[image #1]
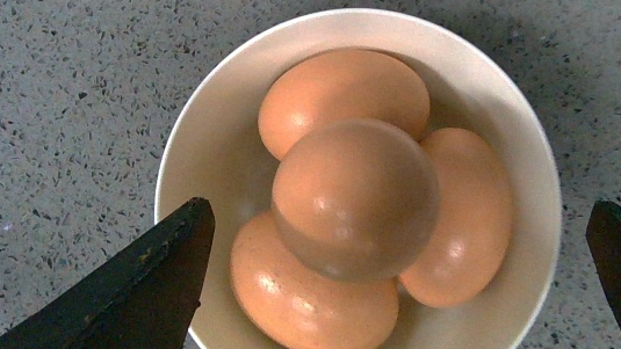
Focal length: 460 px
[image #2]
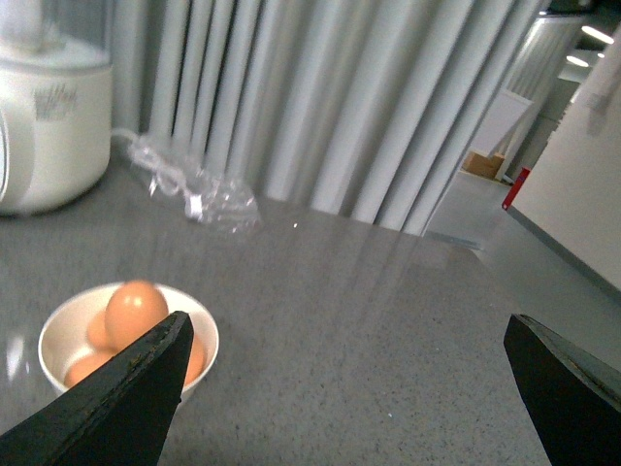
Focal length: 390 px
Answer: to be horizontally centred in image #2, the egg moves right.
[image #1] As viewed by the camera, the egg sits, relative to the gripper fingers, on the right.
